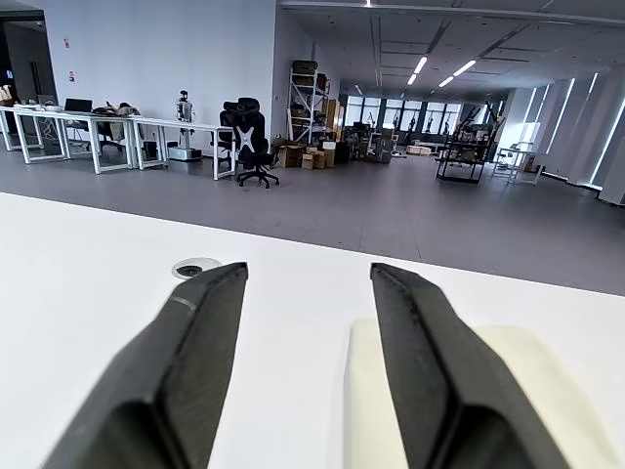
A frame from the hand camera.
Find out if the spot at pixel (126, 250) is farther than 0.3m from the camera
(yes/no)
Yes.
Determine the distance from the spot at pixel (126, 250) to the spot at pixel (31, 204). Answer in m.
0.282
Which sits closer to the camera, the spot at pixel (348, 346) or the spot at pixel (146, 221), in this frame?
spot at pixel (348, 346)
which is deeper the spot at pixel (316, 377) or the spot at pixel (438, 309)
spot at pixel (316, 377)
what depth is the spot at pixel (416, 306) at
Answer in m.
0.068
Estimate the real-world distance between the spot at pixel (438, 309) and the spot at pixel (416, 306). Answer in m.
0.005
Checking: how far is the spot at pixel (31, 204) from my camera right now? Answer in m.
0.515
